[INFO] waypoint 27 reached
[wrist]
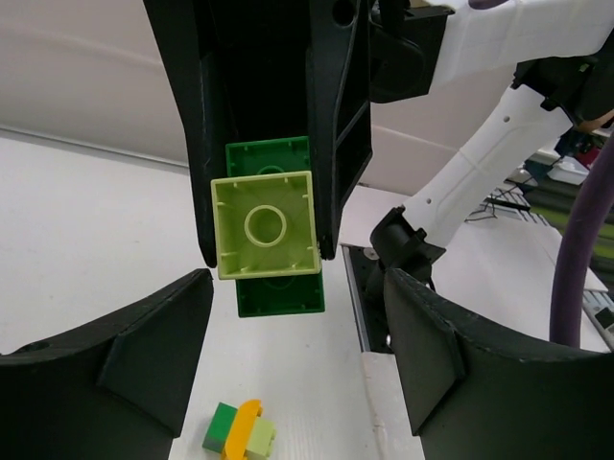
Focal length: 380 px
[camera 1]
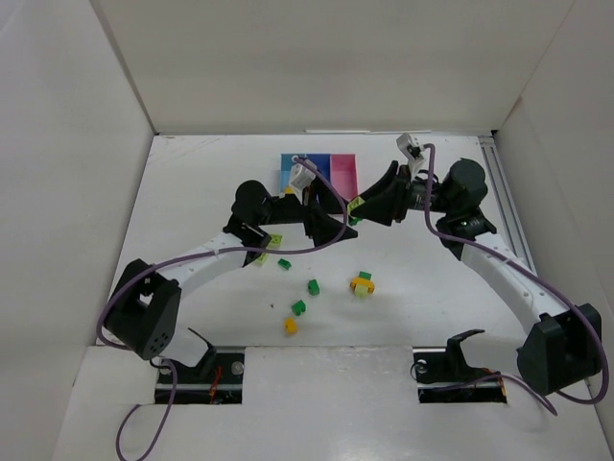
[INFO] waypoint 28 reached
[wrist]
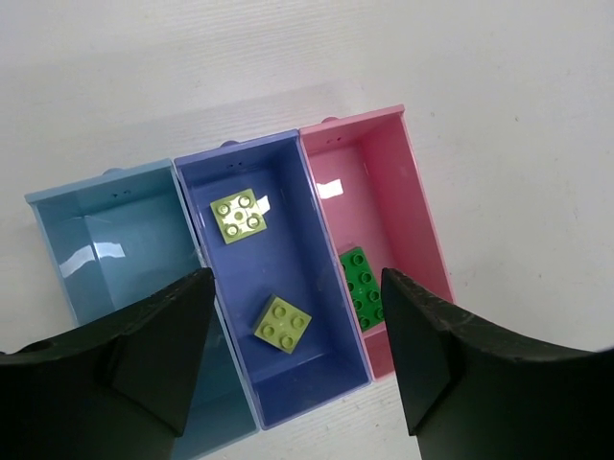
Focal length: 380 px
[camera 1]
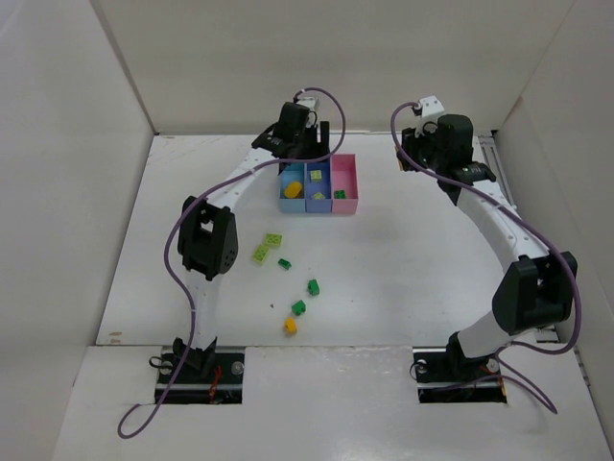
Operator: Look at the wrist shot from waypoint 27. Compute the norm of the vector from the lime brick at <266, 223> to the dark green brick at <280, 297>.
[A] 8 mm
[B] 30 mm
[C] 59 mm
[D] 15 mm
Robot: B
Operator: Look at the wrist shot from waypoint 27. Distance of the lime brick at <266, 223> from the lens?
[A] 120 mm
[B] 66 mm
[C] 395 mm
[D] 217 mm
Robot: A
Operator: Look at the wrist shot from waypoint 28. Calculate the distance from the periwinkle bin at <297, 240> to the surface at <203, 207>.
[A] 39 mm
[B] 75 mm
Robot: B
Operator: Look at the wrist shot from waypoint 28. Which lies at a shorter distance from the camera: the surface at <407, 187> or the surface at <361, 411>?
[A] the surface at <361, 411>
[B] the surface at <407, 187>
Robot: B
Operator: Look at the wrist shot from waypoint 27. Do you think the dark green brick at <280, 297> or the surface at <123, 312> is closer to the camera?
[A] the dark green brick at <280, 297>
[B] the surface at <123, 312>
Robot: B
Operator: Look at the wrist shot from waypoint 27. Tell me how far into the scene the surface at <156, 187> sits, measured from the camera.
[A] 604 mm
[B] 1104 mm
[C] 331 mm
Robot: A
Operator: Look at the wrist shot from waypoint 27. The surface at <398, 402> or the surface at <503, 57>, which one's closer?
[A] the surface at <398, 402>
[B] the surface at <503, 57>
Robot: B
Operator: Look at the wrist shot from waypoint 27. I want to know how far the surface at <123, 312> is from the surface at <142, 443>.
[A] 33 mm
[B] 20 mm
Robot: A
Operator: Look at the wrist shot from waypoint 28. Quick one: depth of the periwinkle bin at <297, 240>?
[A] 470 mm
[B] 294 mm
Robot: B
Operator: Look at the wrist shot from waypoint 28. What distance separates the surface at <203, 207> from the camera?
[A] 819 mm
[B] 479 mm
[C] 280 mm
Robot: C
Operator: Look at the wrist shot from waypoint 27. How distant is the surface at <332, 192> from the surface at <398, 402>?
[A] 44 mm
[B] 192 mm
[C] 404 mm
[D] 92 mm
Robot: C
